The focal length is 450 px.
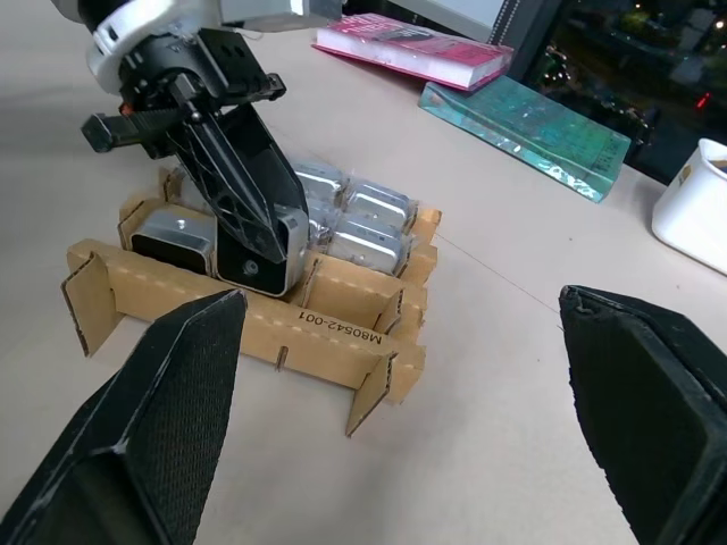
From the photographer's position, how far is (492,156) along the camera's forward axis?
1.693 feet

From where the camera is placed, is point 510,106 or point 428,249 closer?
point 428,249

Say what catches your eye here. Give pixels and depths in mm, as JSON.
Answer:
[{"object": "tan cardboard divider tray", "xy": [342, 323], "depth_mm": 226}]

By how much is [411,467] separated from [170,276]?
15.1cm

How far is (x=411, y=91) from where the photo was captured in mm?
588

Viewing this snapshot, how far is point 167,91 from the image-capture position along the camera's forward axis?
0.597 feet

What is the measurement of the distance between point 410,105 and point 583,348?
516 millimetres

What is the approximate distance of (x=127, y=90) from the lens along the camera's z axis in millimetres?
184

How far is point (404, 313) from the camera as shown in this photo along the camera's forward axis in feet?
0.83

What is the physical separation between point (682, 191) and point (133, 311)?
0.50 meters

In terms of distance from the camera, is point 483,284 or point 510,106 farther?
point 510,106

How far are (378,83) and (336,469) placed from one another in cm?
49.5

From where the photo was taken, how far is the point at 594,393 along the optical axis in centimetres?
8.4

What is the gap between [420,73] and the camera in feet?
1.76

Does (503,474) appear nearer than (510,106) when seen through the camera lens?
Yes

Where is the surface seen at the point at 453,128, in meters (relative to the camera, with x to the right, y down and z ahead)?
(0.115, -0.167, 0.540)

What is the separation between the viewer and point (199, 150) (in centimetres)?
18.7

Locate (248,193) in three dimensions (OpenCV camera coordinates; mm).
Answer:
(-47, -32, 194)
